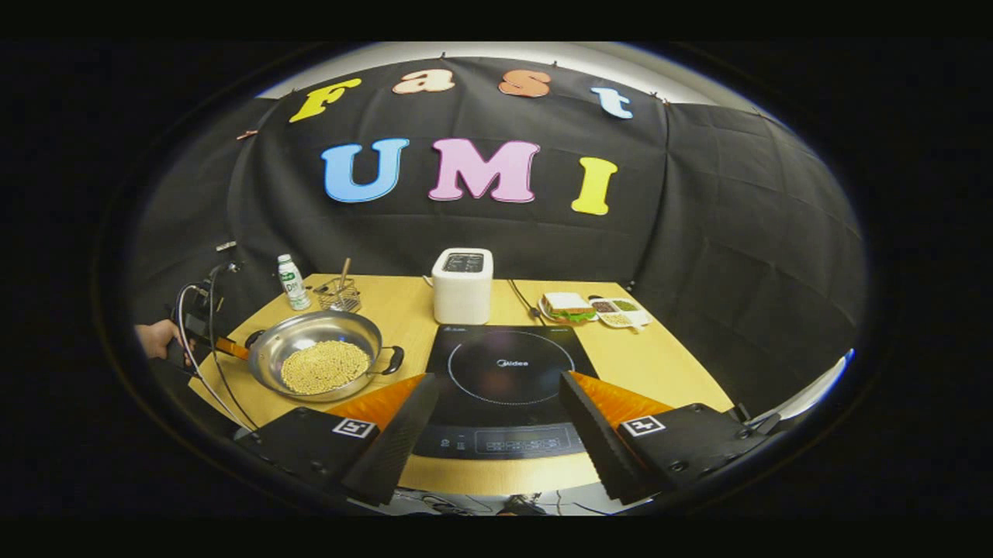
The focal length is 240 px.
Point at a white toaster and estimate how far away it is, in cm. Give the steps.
Pixel: (463, 266)
Edges: (433, 286), (491, 286)
Size in pixels = 491 − 433 = 58 px
Actual size ≈ 11.9 cm
Depth = focal length × actual size / size in pixels = 240 × 11.9 / 58 = 49.2 cm
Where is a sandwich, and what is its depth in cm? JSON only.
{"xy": [567, 308], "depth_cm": 54.9}
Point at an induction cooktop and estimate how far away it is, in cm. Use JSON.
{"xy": [498, 365], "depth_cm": 37.3}
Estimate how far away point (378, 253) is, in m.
0.859
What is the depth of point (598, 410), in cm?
9.1
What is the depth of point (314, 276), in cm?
73.3
